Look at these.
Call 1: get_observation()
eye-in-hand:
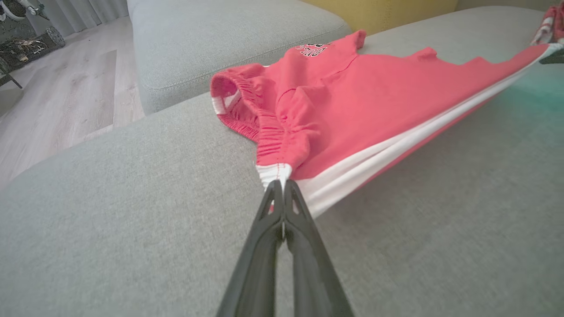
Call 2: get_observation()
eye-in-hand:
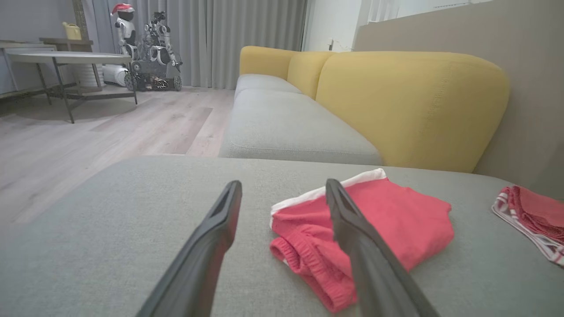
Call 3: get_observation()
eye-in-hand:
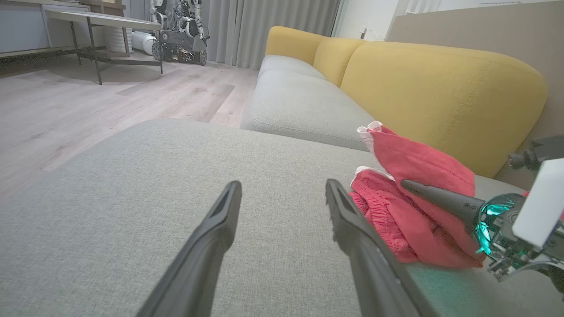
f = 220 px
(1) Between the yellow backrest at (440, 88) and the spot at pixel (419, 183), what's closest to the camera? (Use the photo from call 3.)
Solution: spot at pixel (419, 183)
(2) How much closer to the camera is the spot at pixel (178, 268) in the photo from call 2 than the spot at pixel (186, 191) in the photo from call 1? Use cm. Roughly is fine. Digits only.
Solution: 13
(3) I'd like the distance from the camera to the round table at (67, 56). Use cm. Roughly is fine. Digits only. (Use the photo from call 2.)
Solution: 138
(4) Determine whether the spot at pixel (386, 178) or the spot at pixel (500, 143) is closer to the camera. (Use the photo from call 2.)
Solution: spot at pixel (386, 178)
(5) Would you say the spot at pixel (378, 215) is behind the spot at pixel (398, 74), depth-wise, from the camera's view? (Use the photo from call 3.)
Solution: no
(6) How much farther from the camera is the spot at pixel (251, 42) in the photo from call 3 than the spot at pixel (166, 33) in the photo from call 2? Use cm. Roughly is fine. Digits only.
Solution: 59
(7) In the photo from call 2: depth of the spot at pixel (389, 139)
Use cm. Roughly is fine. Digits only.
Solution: 79
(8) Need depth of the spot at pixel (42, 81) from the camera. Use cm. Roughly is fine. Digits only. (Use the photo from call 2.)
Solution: 178
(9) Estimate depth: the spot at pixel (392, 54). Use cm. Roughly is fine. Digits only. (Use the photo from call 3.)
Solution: 100
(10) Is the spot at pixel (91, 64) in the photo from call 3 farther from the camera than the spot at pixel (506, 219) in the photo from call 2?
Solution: yes
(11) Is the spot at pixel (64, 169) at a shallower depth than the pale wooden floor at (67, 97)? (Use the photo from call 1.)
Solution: yes
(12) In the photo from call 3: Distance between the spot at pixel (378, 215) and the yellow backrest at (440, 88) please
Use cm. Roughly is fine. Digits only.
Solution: 65
